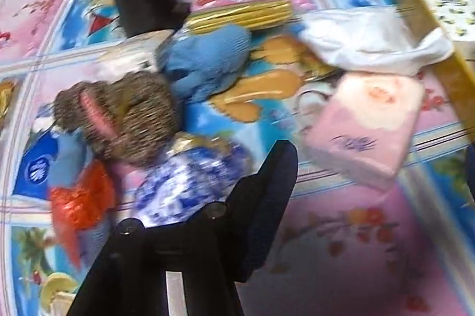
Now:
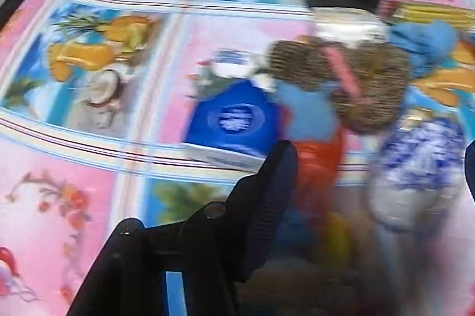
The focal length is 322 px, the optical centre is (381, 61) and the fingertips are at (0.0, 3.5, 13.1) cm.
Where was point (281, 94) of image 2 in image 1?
[59, 143]
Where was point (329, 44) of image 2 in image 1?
[87, 87]
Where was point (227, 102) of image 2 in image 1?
[35, 155]
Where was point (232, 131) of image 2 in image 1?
[36, 181]
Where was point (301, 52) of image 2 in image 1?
[70, 100]
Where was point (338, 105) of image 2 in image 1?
[102, 146]
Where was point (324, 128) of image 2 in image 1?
[74, 175]
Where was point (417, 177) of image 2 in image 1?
[162, 218]
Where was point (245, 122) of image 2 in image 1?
[43, 172]
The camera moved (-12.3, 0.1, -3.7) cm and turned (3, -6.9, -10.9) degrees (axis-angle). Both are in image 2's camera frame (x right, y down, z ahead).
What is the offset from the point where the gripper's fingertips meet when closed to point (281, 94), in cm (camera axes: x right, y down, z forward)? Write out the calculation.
Match in image 1: (59, 143)
Lens distortion: too large to triangulate
Estimated depth ≈ 16.2 cm
Right of the camera ≈ -5.2 cm
Down from the camera ≈ 1.7 cm
From the fingertips = (right, down, depth) − fingertips = (-5.2, 1.7, 16.2) − (0.0, 3.5, 13.1) = (-5.2, -1.8, 3.1) cm
Between the fingers? no
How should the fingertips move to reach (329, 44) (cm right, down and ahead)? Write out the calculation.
Match in image 1: (87, 87)
Lens distortion: too large to triangulate
Estimated depth ≈ 18.1 cm
Right of the camera = (x − centre x) × depth / focal length = (329 − 381) × 18.1 / 322 = -2.9 cm
Down from the camera = (y − centre y) × depth / focal length = (44 − 61) × 18.1 / 322 = -1.0 cm
From the fingertips = (right, down, depth) − fingertips = (-2.9, -1.0, 18.1) − (0.0, 3.5, 13.1) = (-2.9, -4.5, 5.0) cm
Between the fingers? no
